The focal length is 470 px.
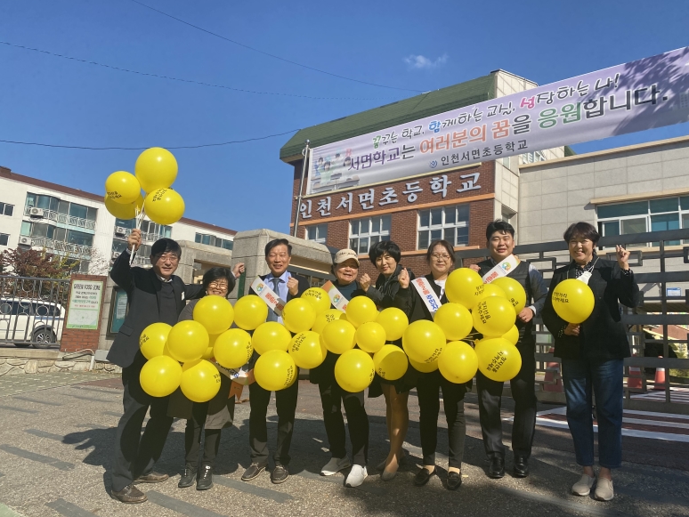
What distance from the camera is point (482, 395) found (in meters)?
3.27

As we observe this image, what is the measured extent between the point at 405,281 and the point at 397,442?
113 cm

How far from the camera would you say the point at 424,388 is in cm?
328

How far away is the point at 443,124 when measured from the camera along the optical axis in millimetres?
8881

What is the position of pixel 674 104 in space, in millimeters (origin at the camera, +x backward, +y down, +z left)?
(-6716, -2201, -4714)

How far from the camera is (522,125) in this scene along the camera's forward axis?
8071 millimetres

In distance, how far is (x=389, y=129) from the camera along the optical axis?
9.56 metres

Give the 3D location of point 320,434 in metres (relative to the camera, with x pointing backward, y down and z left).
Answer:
(-4.62, 1.71, 0.23)

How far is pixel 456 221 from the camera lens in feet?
60.8

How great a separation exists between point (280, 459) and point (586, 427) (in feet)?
6.67

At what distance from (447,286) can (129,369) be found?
2182mm

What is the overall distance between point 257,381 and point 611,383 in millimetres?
2206

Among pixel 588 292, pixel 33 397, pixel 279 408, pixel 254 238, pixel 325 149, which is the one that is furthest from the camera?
pixel 325 149

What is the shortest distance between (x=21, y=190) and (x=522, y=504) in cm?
4173

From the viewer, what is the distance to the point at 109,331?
9.94 m

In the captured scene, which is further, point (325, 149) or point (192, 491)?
point (325, 149)

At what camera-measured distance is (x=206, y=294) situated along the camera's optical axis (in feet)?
11.4

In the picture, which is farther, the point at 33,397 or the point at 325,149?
the point at 325,149

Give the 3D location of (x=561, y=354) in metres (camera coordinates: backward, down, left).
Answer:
(-3.13, 0.64, -1.44)

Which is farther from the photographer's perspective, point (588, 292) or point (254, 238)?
point (254, 238)

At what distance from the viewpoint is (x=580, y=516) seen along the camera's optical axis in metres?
2.53

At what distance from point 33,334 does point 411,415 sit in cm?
818

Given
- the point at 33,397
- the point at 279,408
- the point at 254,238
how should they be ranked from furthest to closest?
the point at 254,238 → the point at 33,397 → the point at 279,408
